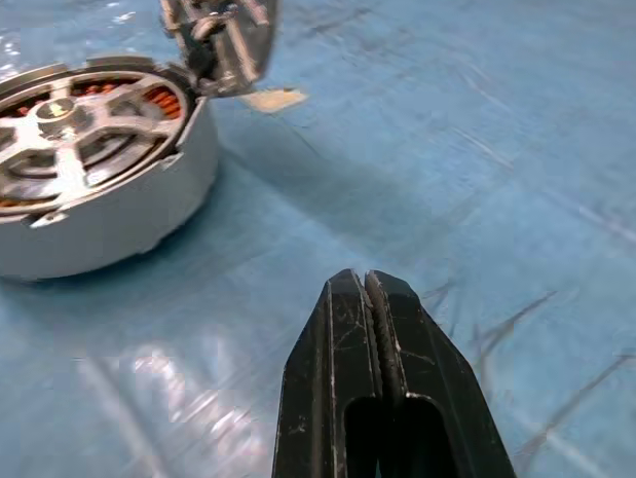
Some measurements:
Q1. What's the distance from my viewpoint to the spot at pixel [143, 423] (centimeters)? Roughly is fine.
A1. Approximately 10 centimeters.

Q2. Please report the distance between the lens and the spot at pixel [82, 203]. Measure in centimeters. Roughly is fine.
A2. 11 centimeters from the camera.

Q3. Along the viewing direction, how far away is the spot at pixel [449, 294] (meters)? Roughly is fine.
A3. I'd estimate 0.12 meters.

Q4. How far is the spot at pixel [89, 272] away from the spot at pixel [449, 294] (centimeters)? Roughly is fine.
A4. The distance is about 12 centimeters.

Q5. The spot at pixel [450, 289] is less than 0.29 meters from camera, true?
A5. Yes.

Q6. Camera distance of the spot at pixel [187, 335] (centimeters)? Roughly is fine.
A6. Maybe 12 centimeters.

